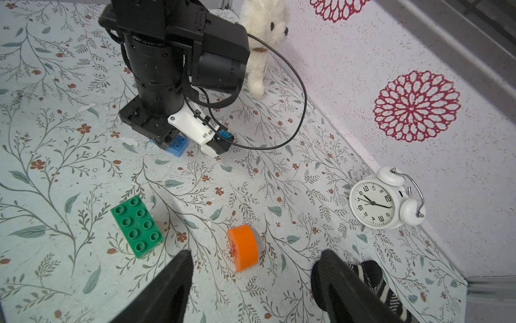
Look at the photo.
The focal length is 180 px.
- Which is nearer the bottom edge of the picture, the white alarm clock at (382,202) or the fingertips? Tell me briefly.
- The fingertips are nearer the bottom of the picture than the white alarm clock at (382,202).
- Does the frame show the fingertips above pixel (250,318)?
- Yes.
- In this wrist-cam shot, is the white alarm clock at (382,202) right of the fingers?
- Yes
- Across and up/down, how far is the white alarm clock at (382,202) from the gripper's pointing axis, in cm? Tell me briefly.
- You'd move 27cm right and 16cm down.
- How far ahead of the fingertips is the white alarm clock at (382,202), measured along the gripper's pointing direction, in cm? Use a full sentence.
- To be level with the white alarm clock at (382,202), the gripper must still advance 25cm.
